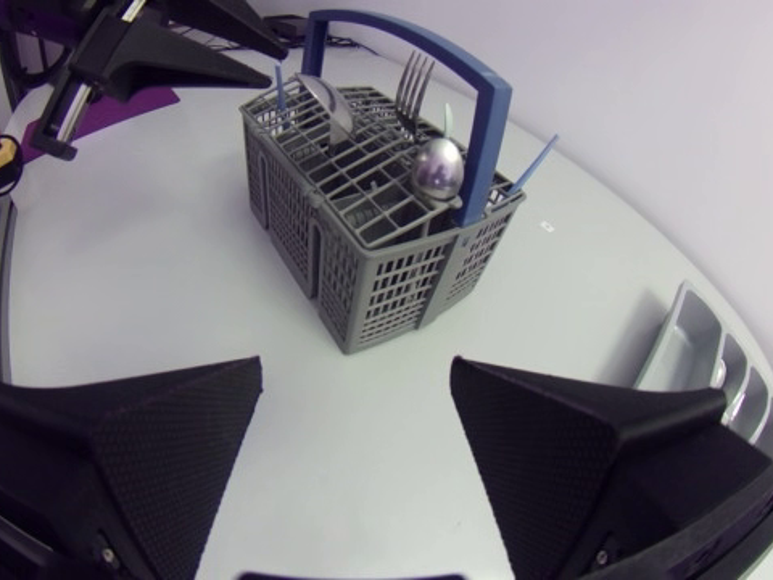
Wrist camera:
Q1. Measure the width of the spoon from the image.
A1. approx. 2.9 cm

